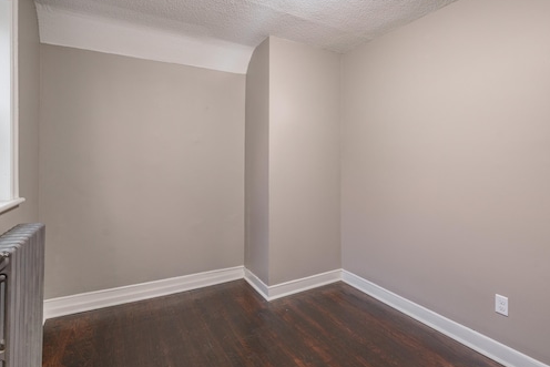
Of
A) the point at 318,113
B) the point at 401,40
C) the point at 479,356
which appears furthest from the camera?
the point at 318,113

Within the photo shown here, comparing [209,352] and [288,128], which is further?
[288,128]

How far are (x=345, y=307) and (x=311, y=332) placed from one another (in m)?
0.50

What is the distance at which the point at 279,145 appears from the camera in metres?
2.67

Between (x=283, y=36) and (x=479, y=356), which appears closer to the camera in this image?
(x=479, y=356)

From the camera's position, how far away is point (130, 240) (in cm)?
264

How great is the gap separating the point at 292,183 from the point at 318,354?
4.63 feet

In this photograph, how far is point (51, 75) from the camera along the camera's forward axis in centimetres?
226

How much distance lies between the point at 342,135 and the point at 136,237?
231 centimetres

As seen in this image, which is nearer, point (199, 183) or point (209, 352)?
point (209, 352)

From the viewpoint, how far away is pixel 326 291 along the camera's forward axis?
2899 mm

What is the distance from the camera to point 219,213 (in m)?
3.02

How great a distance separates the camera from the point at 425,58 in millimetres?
2201

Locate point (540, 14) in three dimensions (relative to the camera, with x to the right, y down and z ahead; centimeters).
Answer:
(157, -100, 158)

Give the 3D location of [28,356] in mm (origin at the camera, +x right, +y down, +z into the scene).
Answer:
(-1169, 815, 1391)

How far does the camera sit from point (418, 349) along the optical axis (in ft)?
6.53

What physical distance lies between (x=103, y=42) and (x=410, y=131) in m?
2.77

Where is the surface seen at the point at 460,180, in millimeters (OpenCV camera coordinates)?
(1357, -31, 2031)

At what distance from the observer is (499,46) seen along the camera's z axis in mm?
1761

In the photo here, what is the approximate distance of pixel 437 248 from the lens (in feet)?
7.24

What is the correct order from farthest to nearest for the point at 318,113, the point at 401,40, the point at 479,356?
the point at 318,113 > the point at 401,40 > the point at 479,356

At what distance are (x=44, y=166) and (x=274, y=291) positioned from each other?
2.24 metres

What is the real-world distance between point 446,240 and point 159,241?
250 cm
